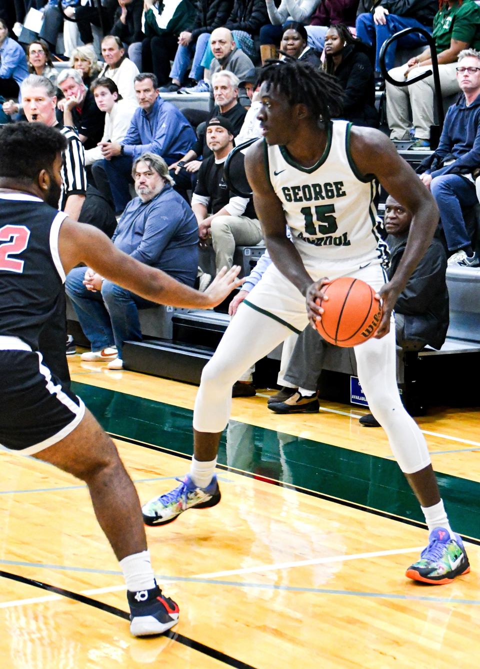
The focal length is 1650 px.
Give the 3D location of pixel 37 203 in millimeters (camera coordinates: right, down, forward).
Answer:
(-625, -403, 5081)

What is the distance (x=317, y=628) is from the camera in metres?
5.20

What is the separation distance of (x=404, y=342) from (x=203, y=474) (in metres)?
3.55

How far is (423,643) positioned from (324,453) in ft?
13.4

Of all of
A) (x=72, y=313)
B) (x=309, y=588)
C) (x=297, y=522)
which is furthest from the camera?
(x=72, y=313)

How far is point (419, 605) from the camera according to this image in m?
5.56

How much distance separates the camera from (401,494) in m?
7.85

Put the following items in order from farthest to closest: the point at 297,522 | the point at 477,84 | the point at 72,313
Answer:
1. the point at 72,313
2. the point at 477,84
3. the point at 297,522

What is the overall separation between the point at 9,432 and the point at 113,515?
425 millimetres

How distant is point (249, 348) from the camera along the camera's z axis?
634 centimetres

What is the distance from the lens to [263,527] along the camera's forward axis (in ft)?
22.7

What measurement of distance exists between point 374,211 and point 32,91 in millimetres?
4582

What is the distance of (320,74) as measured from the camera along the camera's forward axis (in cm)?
626

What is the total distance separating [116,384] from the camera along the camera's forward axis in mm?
12325

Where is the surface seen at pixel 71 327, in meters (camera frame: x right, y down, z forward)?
(-1.57, -0.06, 15.37)

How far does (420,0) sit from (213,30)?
10.5 ft

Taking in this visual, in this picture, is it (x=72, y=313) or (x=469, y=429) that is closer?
(x=469, y=429)

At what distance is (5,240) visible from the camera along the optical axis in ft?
16.2

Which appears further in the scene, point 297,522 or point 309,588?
point 297,522

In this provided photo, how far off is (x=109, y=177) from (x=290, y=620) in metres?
11.6

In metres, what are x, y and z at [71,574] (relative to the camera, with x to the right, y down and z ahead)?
(-0.61, 0.87, 5.94)

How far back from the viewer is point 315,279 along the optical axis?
646 cm

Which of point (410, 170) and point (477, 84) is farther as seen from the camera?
point (477, 84)
